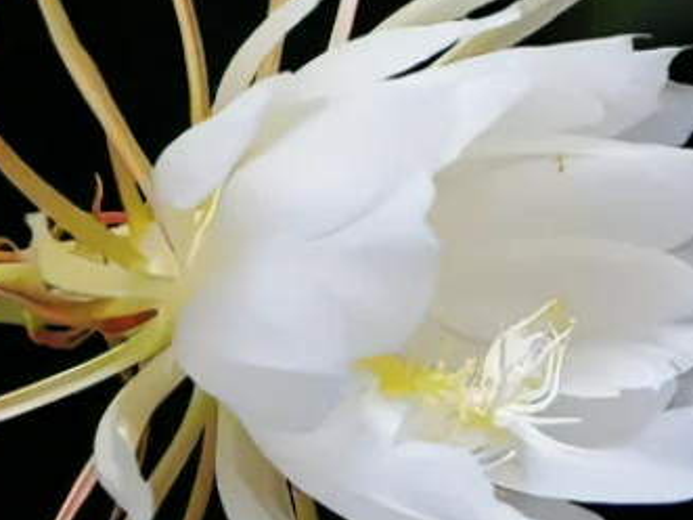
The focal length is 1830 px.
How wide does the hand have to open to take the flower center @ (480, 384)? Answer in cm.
2.7
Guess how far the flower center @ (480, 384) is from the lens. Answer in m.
0.302
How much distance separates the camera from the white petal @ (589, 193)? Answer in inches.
11.9
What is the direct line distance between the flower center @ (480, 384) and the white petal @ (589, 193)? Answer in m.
0.036
